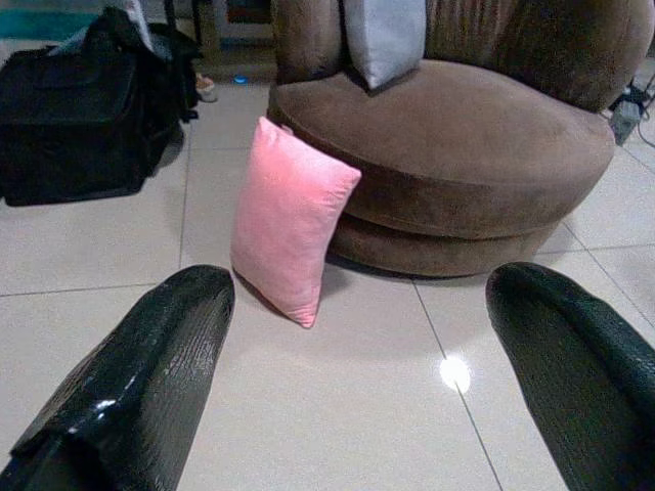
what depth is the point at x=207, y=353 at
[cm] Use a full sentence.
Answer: Looking through the camera, the point at x=207, y=353 is about 8.7 centimeters away.
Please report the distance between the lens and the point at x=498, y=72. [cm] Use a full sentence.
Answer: The camera sees the point at x=498, y=72 at a depth of 110.3 centimeters.
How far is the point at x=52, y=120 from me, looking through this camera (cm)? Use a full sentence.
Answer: The point at x=52, y=120 lies at roughly 95.9 centimeters from the camera.
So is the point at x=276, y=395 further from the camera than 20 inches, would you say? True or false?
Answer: true
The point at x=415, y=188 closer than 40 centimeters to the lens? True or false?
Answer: false
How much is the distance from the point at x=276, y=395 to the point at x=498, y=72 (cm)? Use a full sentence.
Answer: A straight line from the point at x=276, y=395 to the point at x=498, y=72 would be 97.4 centimeters long.
